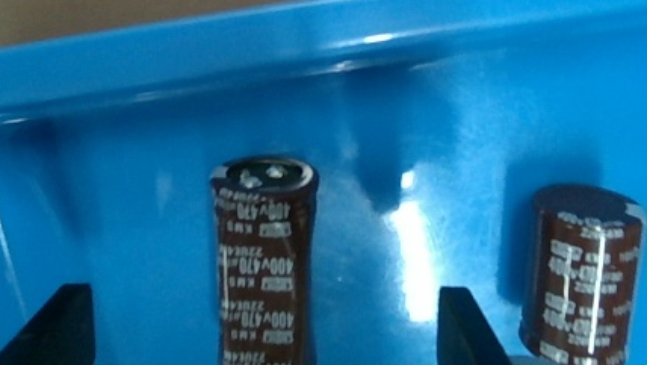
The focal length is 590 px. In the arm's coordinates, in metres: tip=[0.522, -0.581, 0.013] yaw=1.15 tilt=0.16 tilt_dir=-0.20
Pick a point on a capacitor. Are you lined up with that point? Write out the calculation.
Capacitor: at (263, 274)
Going straight down, the gripper lands at: (265, 317)
Gap right in the image ≈ -0.001 m
Gap up in the image ≈ 0.018 m
Image right, in the arm's axes = (cos(yaw), sin(yaw)) = (cos(1.15), sin(1.15)) = (0.408, 0.913)
Image up, in the arm's axes = (-sin(yaw), cos(yaw)) = (-0.913, 0.408)
Move = gap right * image right + gap up * image up = -0.001 * (0.408, 0.913) + 0.018 * (-0.913, 0.408) = (-0.017, 0.006) m
New position = tip + move = (0.522, -0.581) + (-0.017, 0.006) = (0.505, -0.575) m
Distance to move = sqrt((-0.017)^2 + 0.006^2) = 0.018 m
Lined up (within 0.02 m)? 0.018 < 0.02, so yes
